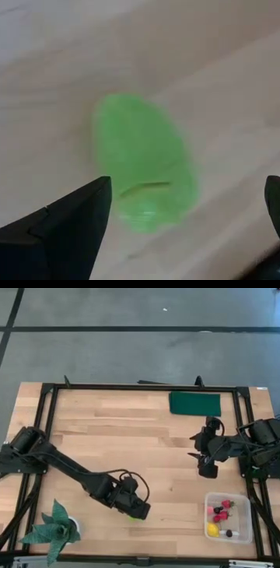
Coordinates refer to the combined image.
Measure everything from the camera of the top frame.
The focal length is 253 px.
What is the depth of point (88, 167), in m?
0.152
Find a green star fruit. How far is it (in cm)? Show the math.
Pixel: (143, 161)
Opposite edges: (105, 173), (184, 145)
Span in pixels = sqrt((184 - 105)**2 + (173 - 145)**2) = 84 px
Real span ~ 5.7 cm
Depth = focal length * real span / span in pixels = 253 * 5.7 / 84 = 17.2 cm
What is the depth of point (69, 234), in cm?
8.1
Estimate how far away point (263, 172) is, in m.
0.210
